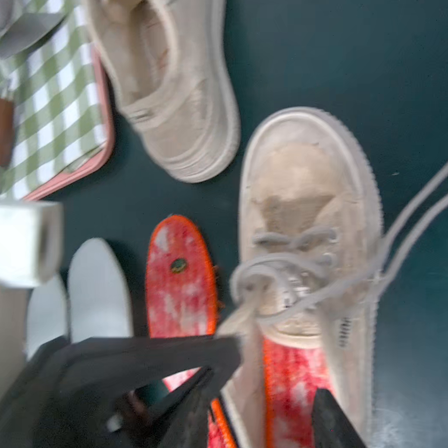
If the orange-edged red-and-white insole near (181,289) were nudged slightly rightward in the image, would it get farther sideways from the shoe near (311,203)?
=> no
If you slide a card upward over the picture from the bottom, which of the shoe near (311,203) or the orange-edged red-and-white insole near (181,289) disappears sooner?
=> the orange-edged red-and-white insole
Should the camera swing right or left to bring the pink tray near (63,178) toward the centre of the view?
=> left
